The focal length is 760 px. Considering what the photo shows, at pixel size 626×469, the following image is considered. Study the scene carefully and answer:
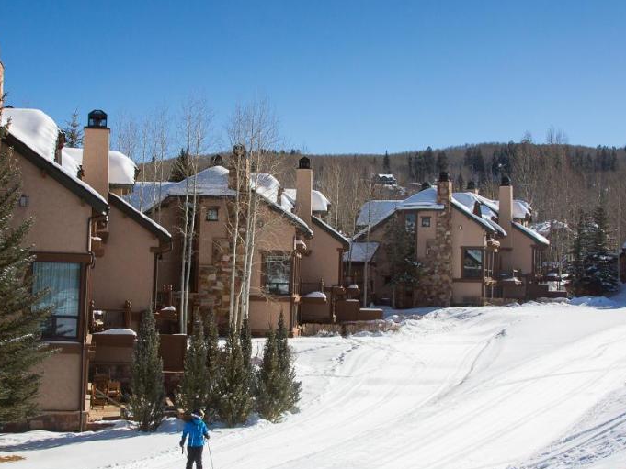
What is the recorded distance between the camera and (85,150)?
23665 mm

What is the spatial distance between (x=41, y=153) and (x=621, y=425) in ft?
49.3

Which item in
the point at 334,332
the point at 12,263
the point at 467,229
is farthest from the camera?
the point at 467,229

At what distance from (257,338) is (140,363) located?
13978 millimetres

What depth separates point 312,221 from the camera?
126 feet

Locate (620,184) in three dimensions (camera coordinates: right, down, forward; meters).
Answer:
(31.94, -5.17, 81.96)

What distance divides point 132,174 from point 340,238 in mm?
12313

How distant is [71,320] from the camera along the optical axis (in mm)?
19667

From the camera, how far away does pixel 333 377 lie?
83.1 feet

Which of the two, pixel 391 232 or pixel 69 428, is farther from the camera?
pixel 391 232

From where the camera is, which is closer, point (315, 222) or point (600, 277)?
point (315, 222)

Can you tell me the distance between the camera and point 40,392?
19087 millimetres

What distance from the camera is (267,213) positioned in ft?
107

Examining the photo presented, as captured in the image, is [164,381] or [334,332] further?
[334,332]

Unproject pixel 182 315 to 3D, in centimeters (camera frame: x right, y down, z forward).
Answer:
(-507, 314, 2908)

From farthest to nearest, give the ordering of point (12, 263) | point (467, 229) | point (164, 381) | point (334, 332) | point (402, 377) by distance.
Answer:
point (467, 229), point (334, 332), point (402, 377), point (164, 381), point (12, 263)

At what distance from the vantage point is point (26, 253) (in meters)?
17.4

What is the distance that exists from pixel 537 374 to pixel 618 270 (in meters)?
34.7

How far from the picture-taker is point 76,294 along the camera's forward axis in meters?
19.7

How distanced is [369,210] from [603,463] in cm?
4258

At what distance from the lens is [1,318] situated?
1709 centimetres

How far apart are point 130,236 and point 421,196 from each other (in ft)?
93.5

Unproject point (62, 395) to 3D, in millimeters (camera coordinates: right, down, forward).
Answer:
(-6534, 4189, 19279)
